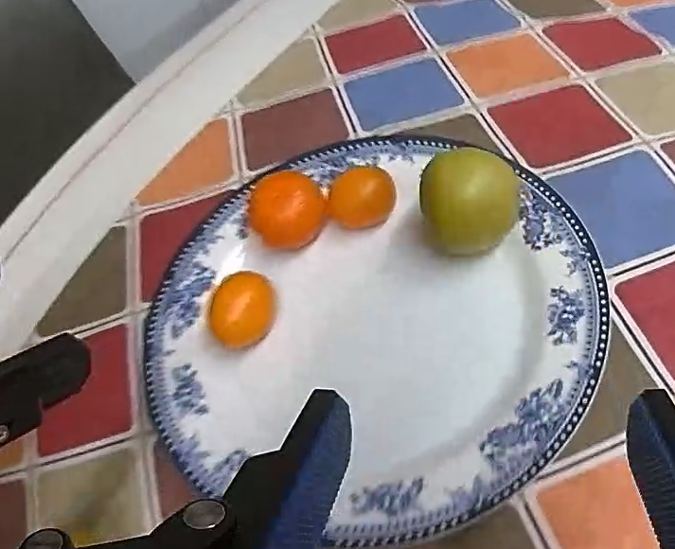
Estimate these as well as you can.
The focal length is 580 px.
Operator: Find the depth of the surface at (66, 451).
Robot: 0.268 m
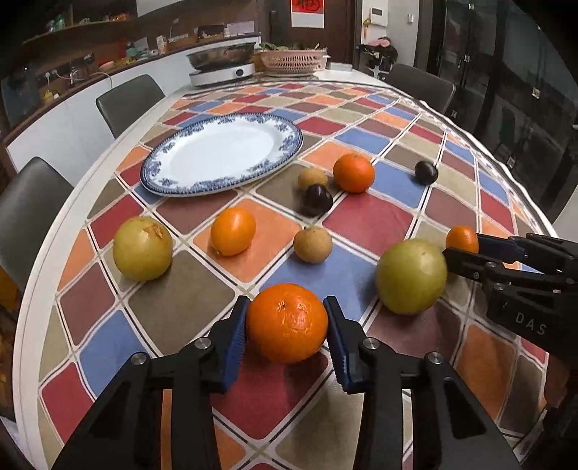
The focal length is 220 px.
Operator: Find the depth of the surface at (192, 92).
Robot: 0.574 m
